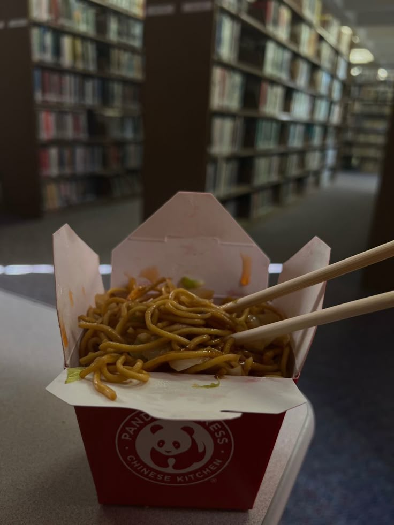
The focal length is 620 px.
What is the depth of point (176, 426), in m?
0.286
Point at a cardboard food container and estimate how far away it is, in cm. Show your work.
Location: (171, 400)
Endpoints: (177, 504), (186, 194)
Apparent span = √((186 - 177)² + (504 - 194)²) = 310 px
Physical span ≈ 14.8 cm
Depth = focal length · physical span / apparent span = 620 · 14.8 / 310 = 29.6 cm
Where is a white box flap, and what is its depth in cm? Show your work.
Location: (188, 396)
Endpoints: (46, 387), (305, 400)
Apparent span = √((305 - 46)² + (400 - 387)²) = 259 px
Physical span ≈ 11.6 cm
Depth = focal length · physical span / apparent span = 620 · 11.6 / 259 = 27.8 cm
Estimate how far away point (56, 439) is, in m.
0.341
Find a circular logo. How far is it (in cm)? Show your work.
Location: (173, 448)
Endpoints: (116, 444), (232, 454)
Apparent span = √((232 - 116)² + (454 - 444)²) = 116 px
Physical span ≈ 5.4 cm
Depth = focal length · physical span / apparent span = 620 · 5.4 / 116 = 28.9 cm
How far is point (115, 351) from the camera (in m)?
0.322
